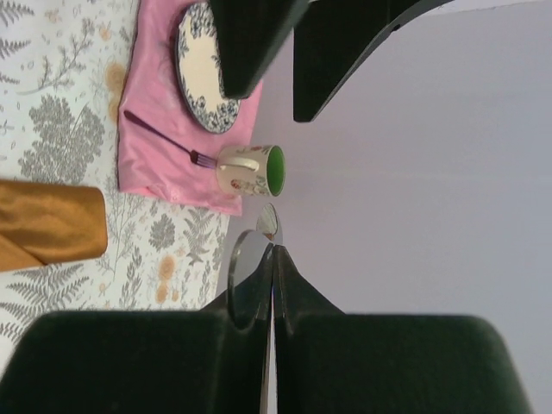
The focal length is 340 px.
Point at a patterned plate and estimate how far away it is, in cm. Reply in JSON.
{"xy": [198, 62], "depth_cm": 57.5}
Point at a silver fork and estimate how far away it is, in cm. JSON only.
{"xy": [198, 159], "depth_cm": 60.3}
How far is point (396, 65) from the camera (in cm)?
74.8
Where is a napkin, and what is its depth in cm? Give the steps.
Position in the image: (53, 223)
Endpoints: (53, 185), (53, 262)
Span in pixels = 262 - 185 = 77 px
True span ≈ 7.9 cm
Depth = focal length × true span / span in pixels = 340 × 7.9 / 77 = 34.9 cm
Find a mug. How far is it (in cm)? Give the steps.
Position in the image: (247, 170)
Endpoints: (249, 194), (251, 146)
Span in pixels = √((251 - 249)² + (194 - 146)²) = 48 px
True span ≈ 9.2 cm
Depth = focal length × true span / span in pixels = 340 × 9.2 / 48 = 65.2 cm
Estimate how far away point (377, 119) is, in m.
0.725
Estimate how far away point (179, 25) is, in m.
0.502
